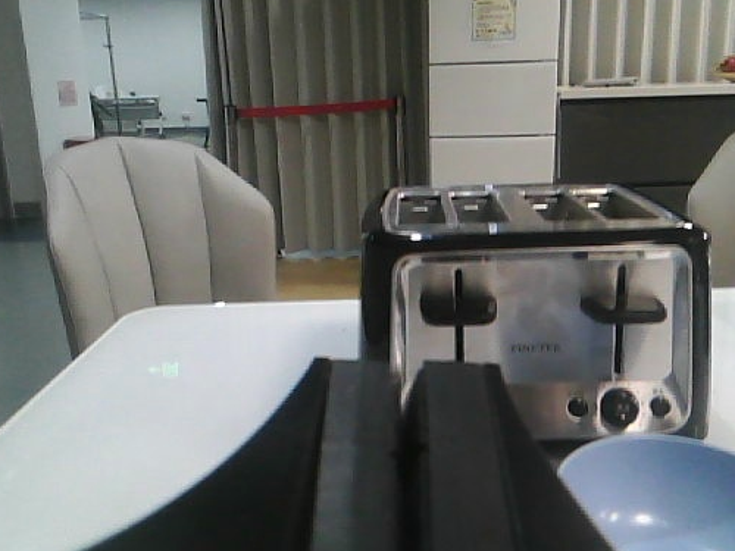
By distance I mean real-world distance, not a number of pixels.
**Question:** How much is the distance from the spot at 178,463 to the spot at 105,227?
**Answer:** 105.7 cm

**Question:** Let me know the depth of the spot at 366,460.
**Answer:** 9.0 cm

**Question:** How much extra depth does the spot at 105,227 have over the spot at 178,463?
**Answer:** 94.9 cm

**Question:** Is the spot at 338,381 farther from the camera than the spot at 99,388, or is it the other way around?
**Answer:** The spot at 99,388

